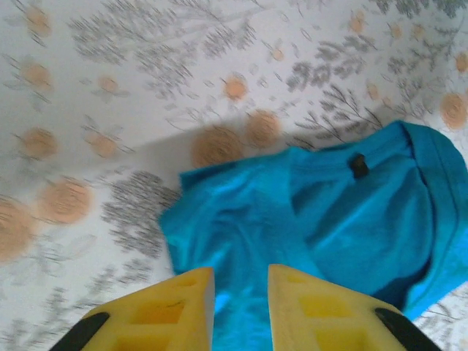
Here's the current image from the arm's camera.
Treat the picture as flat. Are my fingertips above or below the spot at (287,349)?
above
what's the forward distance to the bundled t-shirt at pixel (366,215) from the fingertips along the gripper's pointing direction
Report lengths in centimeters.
10 centimeters
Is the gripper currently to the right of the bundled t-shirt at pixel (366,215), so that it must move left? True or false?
false
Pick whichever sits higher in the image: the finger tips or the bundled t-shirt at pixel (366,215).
the bundled t-shirt at pixel (366,215)
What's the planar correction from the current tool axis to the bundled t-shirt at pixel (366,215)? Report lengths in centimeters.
9 centimeters right; 4 centimeters down
